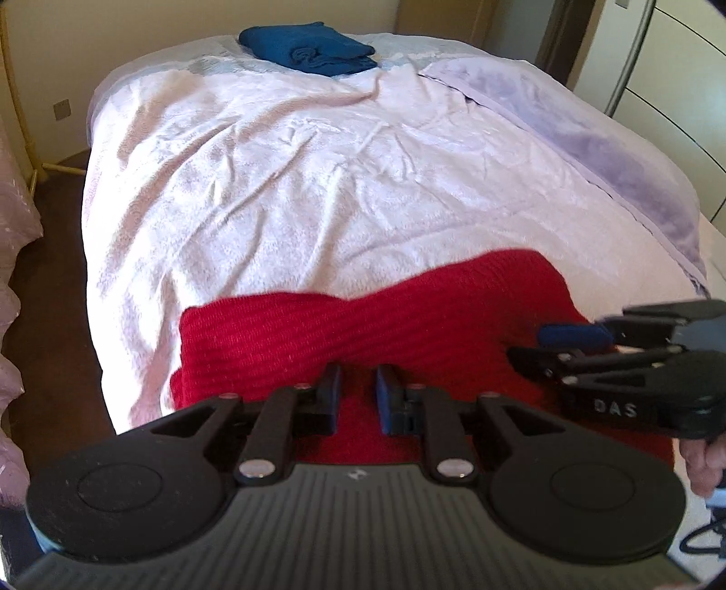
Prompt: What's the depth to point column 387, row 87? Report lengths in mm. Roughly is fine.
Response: 569 mm

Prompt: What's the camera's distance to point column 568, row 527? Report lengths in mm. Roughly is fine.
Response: 38 mm

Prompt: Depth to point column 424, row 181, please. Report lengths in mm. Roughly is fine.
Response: 360 mm

